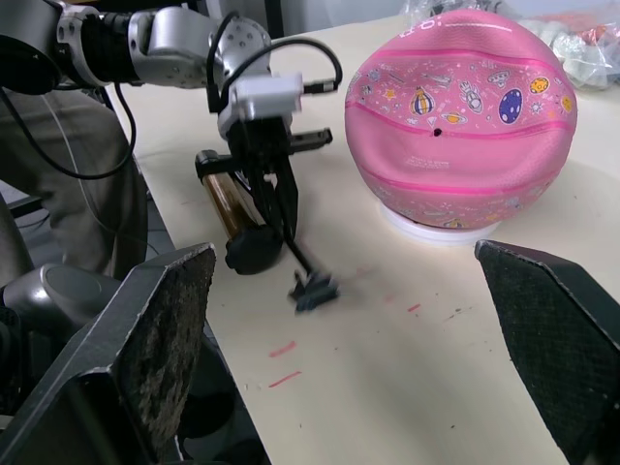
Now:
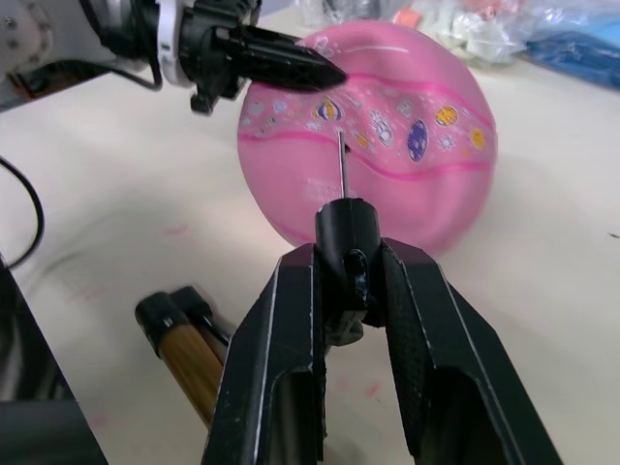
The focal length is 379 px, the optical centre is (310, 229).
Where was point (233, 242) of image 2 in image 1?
[317, 190]
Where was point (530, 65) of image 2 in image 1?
out of view
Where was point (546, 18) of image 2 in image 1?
out of view
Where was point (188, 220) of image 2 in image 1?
hidden
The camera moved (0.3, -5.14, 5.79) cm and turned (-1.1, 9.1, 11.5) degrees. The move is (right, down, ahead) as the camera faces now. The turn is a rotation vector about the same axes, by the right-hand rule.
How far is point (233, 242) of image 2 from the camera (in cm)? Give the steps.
In image 1: (317, 190)
Lens distortion: small
With the camera's turn undone = (317, 190) rotated by (1.1, -9.1, -11.5) degrees = (248, 188)
Shift in y = 188 - 242 = -54 px
Pixels from centre = 188 - 229 = -41 px
Depth = (focal length * move down - pixels from centre * move ahead) / shift = (379 * (-5.14) - (-41) * 5.79) / (-54) = (-1948.06 - (-237.39)) / (-54) = -1710.67 / (-54) = 31.7 cm
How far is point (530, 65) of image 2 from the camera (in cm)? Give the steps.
In image 1: out of view, so can't triangulate
Depth: about 50.9 cm
